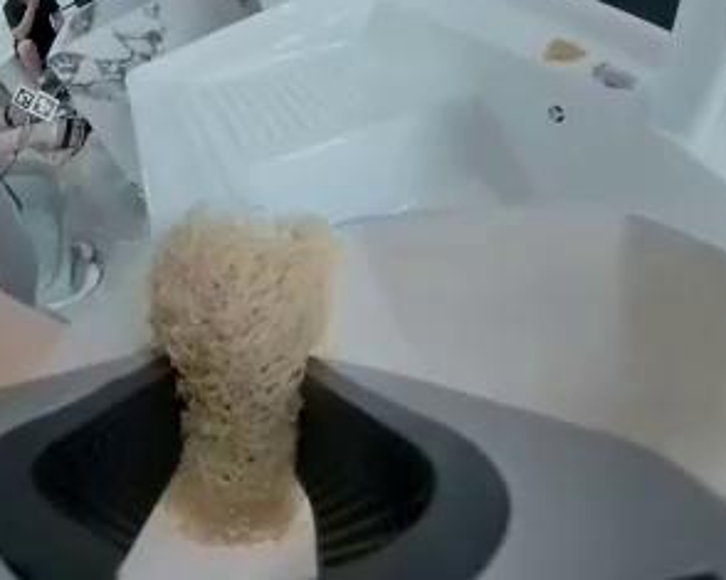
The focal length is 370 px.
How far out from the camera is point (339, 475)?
0.099 metres

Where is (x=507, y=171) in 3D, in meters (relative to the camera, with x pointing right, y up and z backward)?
(0.157, 0.117, -0.391)

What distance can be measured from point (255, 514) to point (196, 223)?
9.9 cm

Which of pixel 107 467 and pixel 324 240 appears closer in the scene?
pixel 107 467

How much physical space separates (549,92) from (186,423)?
1.238 feet

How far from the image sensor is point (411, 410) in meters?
0.086

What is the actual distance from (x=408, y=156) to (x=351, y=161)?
0.222 feet

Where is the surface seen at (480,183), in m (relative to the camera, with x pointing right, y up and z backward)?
(0.135, 0.112, -0.418)

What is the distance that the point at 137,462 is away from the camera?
8.5cm

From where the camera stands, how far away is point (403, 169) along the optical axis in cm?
38.5

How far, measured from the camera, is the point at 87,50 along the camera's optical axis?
50.6cm

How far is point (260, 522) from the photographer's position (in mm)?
123

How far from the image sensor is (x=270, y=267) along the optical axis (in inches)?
3.80

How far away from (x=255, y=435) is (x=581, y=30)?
435mm

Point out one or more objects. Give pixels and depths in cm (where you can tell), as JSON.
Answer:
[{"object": "cream inner wall", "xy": [648, 319]}, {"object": "tan loofah scrubber", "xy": [235, 329], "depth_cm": 9.4}]

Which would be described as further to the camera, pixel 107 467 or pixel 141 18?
pixel 141 18

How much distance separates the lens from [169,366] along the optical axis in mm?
96

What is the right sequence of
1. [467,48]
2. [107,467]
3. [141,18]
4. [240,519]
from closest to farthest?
[107,467]
[240,519]
[467,48]
[141,18]
